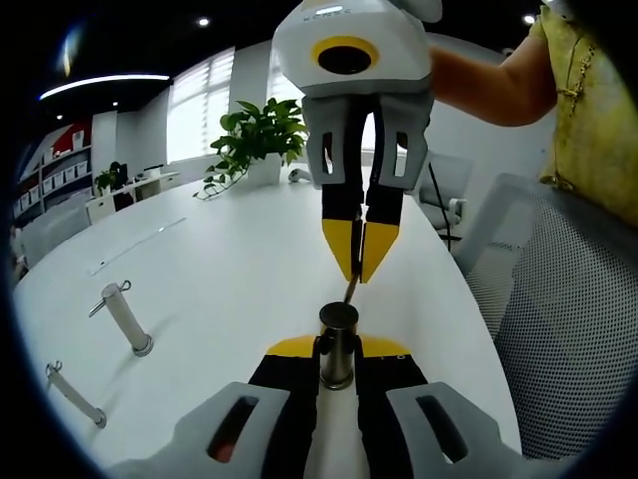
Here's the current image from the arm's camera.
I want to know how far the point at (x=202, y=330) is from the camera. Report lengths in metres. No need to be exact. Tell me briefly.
The camera is separated from the point at (x=202, y=330) by 0.15 m.
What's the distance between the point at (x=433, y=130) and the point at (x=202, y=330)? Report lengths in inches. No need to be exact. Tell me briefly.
Taking depth into account, the point at (x=433, y=130) and the point at (x=202, y=330) are 93 in apart.
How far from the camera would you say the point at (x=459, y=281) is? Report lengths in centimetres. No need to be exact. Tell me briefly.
The point at (x=459, y=281) is at a depth of 23 cm.
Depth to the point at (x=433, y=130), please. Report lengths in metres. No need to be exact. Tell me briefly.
From the viewpoint of this photo, the point at (x=433, y=130) is 1.80 m away.
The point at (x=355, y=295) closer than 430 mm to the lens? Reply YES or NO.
YES
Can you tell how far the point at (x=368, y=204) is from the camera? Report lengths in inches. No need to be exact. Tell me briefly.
The point at (x=368, y=204) appears at a camera distance of 5 in.
